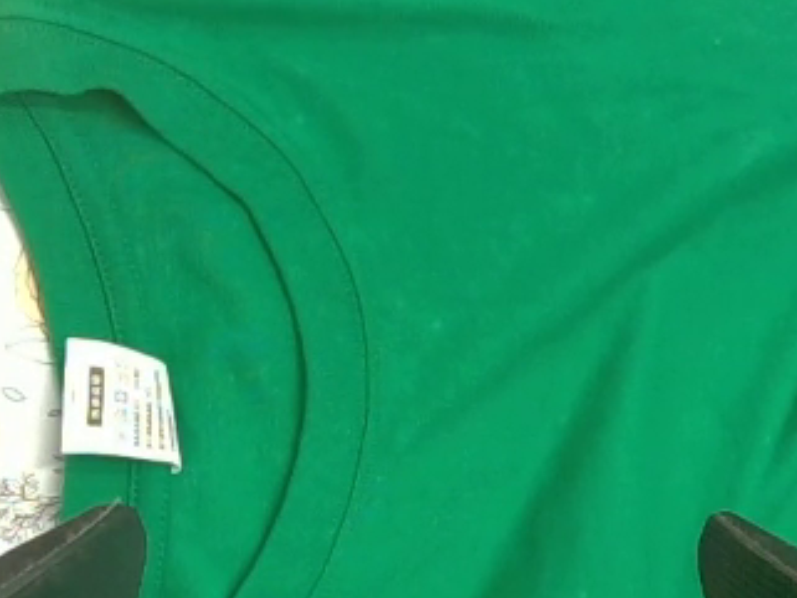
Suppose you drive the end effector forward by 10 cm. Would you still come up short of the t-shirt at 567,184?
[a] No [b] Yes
b
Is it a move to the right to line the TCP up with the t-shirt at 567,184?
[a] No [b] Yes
b
